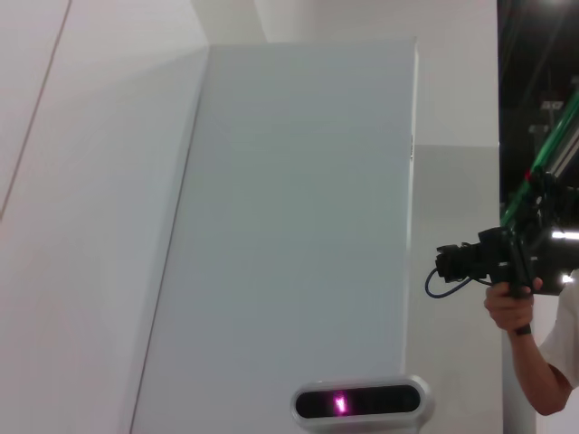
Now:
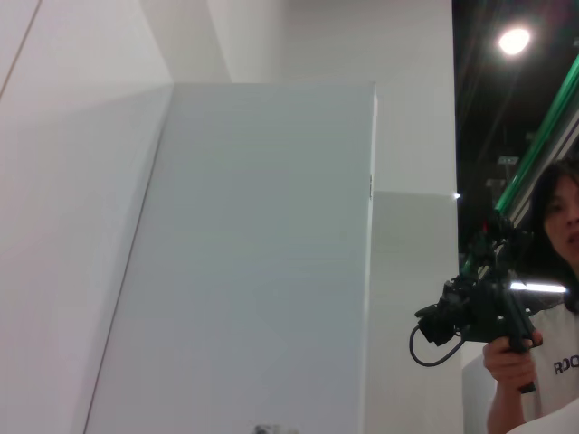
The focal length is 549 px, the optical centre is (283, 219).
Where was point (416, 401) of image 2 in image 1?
[456, 354]
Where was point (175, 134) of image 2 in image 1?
[213, 99]
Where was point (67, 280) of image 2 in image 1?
[120, 249]
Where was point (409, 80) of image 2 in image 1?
[449, 26]
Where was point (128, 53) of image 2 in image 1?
[166, 20]
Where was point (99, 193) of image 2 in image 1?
[145, 162]
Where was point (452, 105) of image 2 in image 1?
[495, 51]
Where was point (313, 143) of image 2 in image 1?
[352, 103]
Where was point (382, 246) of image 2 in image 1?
[421, 201]
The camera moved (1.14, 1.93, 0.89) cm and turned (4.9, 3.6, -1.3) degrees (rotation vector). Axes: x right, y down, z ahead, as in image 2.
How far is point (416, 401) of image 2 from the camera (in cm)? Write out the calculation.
Same point in image 1: (456, 354)
Lens distortion: small
Corrected for the turn = (456, 354) rotated by (-4.9, -3.6, 1.3) degrees = (419, 406)
Disparity in y = 406 - 401 = 5 px, too small to triangulate
Estimated depth ≈ 186.4 cm
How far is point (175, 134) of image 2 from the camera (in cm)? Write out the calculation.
Same point in image 1: (213, 99)
Lens distortion: small
Corrected for the turn = (213, 99) rotated by (-4.9, -3.6, 1.3) degrees = (181, 145)
Disparity in y = 145 - 134 = 11 px
Pixels from centre = 145 - 219 = -74 px
Depth = (focal length × move down - pixels from centre × move ahead) / disparity = (549 × 1.93 - (-74) × 0.89) / 11 = (1059.57 - (-65.86)) / 11 = 1125.43 / 11 = 102.3 cm
